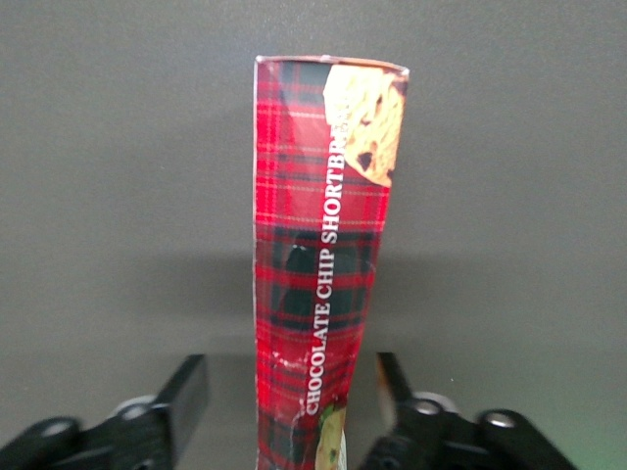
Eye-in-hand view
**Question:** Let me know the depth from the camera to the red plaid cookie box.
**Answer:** 10 centimeters

